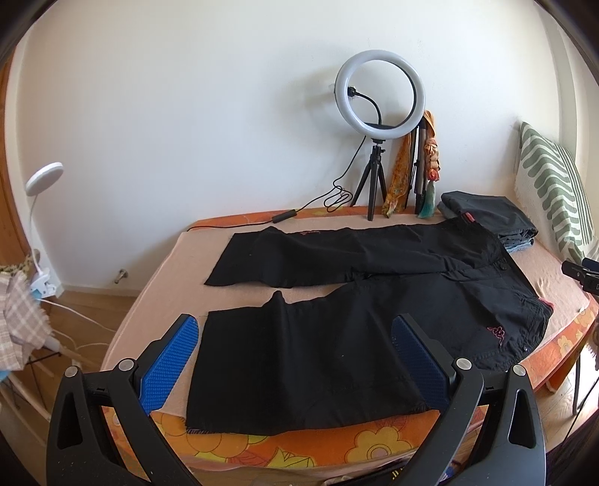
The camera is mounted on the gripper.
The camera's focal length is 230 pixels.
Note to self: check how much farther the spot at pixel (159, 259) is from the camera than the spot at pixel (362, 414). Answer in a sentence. The distance from the camera to the spot at pixel (159, 259) exceeds that to the spot at pixel (362, 414) by 23.7in.
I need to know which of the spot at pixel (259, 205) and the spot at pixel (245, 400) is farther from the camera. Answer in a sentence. Of the two, the spot at pixel (259, 205) and the spot at pixel (245, 400), the farther is the spot at pixel (259, 205).
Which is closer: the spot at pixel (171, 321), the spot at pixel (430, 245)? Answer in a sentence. Looking at the spot at pixel (171, 321) and the spot at pixel (430, 245), what sits nearer the lens is the spot at pixel (171, 321).
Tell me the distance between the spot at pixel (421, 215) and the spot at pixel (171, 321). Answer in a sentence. A straight line from the spot at pixel (421, 215) to the spot at pixel (171, 321) would be 26.5in long.
